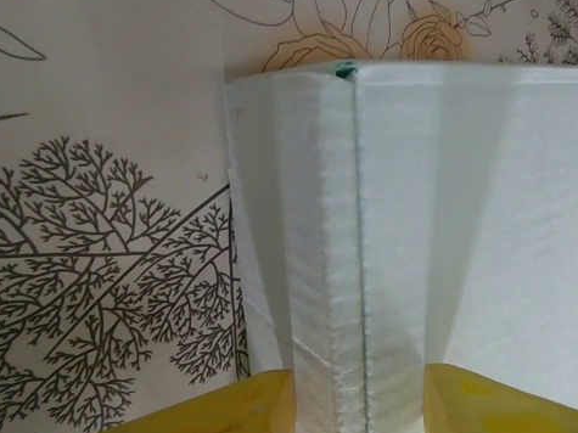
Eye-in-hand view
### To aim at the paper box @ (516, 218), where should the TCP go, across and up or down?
3.5 centimeters to the right, 2.6 centimeters up.

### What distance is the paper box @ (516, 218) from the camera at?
10.4 centimeters.

